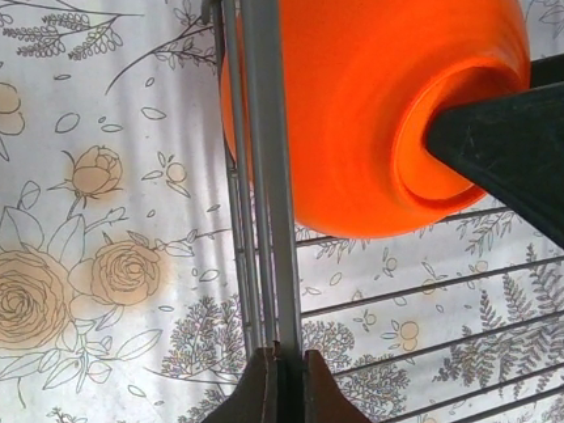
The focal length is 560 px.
Query: After going 3.9 centimeters forward, am I still short of the orange bowl at (402, 32)? Write 1 for yes and 0 for no.
Result: 1
Query: I need to line up with the orange bowl at (402, 32). How far sideways?
Result: Roughly 2.8 centimeters to the right for the orange bowl at (402, 32).
